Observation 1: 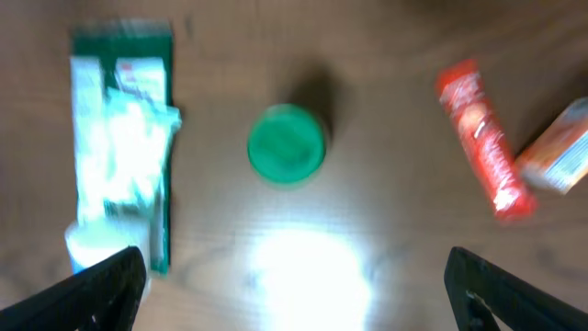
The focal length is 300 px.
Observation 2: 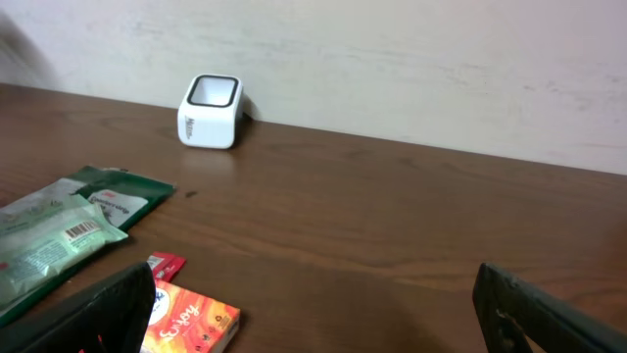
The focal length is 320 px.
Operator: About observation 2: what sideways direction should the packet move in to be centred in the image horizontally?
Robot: Right.
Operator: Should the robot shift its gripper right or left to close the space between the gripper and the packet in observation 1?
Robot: Right.
